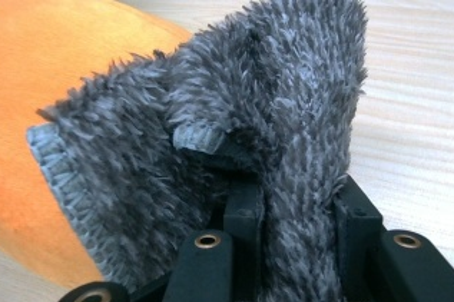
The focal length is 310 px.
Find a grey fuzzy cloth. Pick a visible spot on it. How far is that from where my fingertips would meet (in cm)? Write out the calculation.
Where the fingertips would meet: pixel (285, 195), depth ≈ 11.2 cm
Grey fuzzy cloth: pixel (239, 103), depth ≈ 9.0 cm
Forward = object depth − fingertip depth = 9.0 − 11.2 = -2.2 cm
Right of the fingertips ≈ -1.5 cm
Down from the fingertips ≈ -2.8 cm
Total distance = √(forward² + right² + down²) = √((-2.2)² + (-1.5)² + (-2.8)²) = 3.9 cm
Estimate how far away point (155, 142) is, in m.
0.090
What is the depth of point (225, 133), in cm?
8.7
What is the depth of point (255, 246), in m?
0.075
